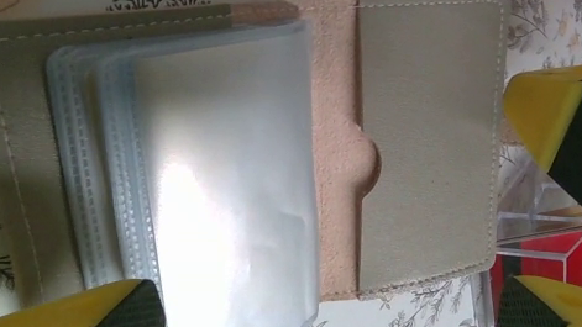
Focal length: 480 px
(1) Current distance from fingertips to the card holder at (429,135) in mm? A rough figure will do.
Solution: Roughly 79mm.
